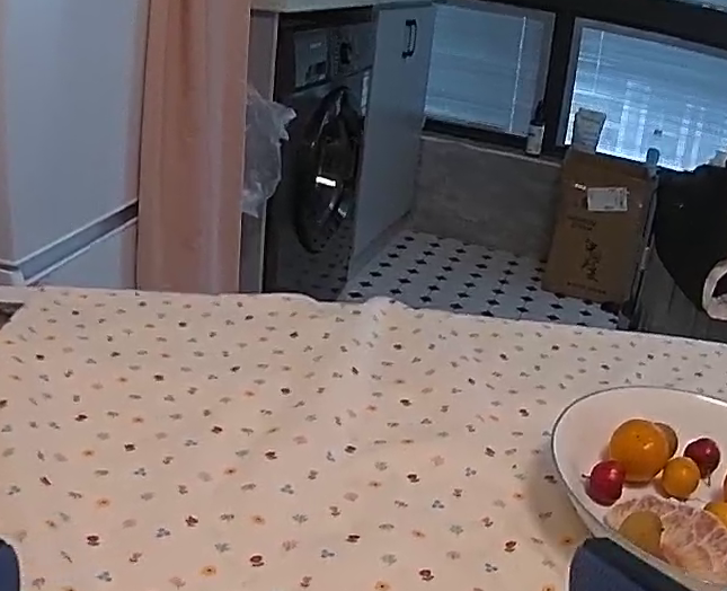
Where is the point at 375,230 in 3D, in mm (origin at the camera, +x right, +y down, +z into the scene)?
(42, -215, 2779)

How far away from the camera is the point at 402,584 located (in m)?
0.417

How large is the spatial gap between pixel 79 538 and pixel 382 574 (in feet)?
0.533

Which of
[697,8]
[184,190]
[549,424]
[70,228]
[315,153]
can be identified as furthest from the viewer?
[697,8]

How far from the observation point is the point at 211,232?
59.02 inches

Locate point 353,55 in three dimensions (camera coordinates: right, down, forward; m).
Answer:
(-0.021, -0.628, 2.145)

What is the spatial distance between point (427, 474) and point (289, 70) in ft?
4.823

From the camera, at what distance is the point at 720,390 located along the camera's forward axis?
663mm

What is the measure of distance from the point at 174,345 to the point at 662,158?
2.685 metres

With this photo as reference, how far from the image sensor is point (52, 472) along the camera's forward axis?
451 mm

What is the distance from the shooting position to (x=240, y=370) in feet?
1.974

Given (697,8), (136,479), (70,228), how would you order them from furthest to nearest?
(697,8) → (70,228) → (136,479)

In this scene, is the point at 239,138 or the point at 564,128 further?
the point at 564,128

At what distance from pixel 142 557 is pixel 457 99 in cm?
286.7

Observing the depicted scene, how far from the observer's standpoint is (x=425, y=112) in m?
3.104

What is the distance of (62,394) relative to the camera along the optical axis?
1.768 ft

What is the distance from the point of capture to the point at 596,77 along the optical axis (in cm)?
291.8

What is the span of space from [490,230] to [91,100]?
209.0cm

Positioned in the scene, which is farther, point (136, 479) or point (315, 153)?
point (315, 153)

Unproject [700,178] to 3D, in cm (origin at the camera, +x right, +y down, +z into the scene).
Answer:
(60.4, -21.3, 141.1)

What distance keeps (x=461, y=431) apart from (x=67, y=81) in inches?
33.37

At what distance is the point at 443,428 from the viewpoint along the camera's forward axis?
55.9 cm

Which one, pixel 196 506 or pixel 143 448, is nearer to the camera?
pixel 196 506
